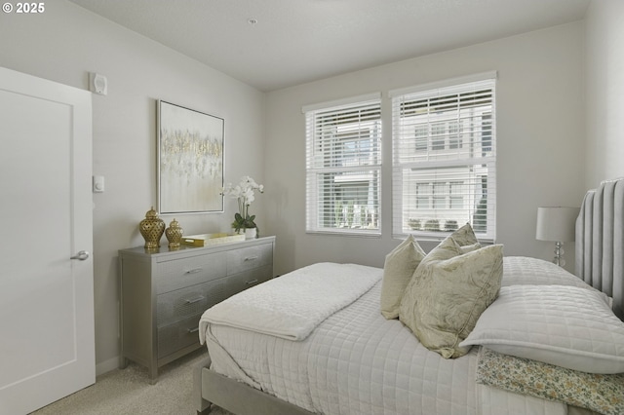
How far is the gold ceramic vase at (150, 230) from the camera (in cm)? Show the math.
Opposite edges: (156, 210), (144, 248)
Real span ≈ 33.1 cm
Span in pixels = √((156 - 144)² + (248 - 210)²) = 40 px
Focal length ≈ 310 px
Distance from the camera = focal length · real span / span in pixels = 310 · 33.1 / 40 = 256.5 cm
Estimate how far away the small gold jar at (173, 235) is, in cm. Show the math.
Opposite edges: (171, 221), (178, 248)
Real span ≈ 24.3 cm
Span in pixels = √((178 - 171)² + (248 - 221)²) = 28 px
Distance from the camera = focal length · real span / span in pixels = 310 · 24.3 / 28 = 269.0 cm
